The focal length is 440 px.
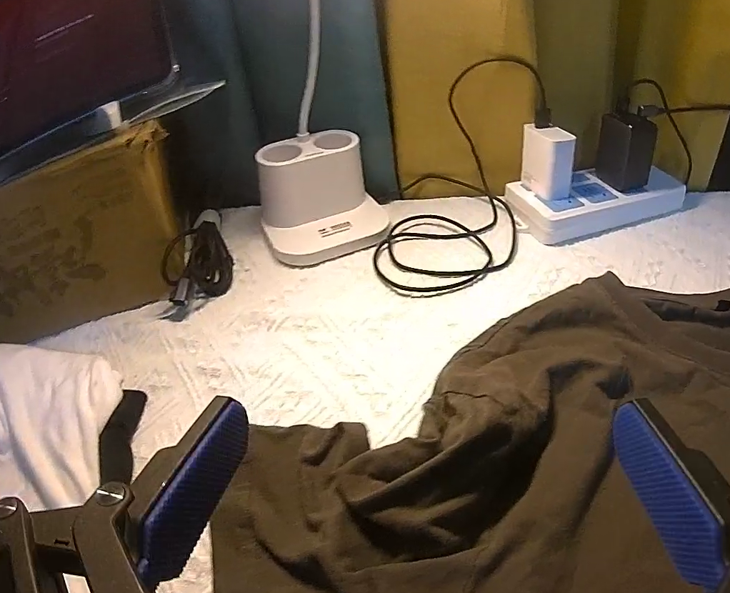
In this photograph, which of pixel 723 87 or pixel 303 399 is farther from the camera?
pixel 723 87

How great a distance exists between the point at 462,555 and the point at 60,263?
1.058 ft

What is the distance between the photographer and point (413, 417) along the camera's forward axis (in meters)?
0.23

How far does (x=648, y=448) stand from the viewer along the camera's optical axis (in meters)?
0.08

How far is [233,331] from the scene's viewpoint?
296 millimetres

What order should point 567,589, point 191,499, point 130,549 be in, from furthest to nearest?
point 567,589 > point 191,499 > point 130,549

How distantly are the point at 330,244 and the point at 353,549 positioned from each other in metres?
0.24

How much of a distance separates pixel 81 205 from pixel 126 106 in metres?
0.08

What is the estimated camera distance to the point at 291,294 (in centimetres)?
32.0

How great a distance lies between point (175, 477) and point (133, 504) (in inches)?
0.45

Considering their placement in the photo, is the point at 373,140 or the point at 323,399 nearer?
the point at 323,399

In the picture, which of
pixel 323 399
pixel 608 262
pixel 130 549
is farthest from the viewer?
pixel 608 262

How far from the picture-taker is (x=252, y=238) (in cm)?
38.6

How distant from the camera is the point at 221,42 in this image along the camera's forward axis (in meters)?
0.30

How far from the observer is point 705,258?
0.30 meters

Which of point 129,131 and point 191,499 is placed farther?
point 129,131

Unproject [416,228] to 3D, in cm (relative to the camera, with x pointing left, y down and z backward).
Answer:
(-4.4, -5.8, -37.4)

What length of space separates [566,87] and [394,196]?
19.6cm

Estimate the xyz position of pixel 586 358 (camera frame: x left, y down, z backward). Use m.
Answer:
(-0.122, 0.036, -0.220)

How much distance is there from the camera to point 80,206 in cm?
25.9

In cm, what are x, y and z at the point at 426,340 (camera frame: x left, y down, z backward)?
(-3.9, 2.8, -27.4)

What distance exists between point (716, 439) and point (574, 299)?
0.13 meters

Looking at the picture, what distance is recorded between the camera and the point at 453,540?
163 millimetres
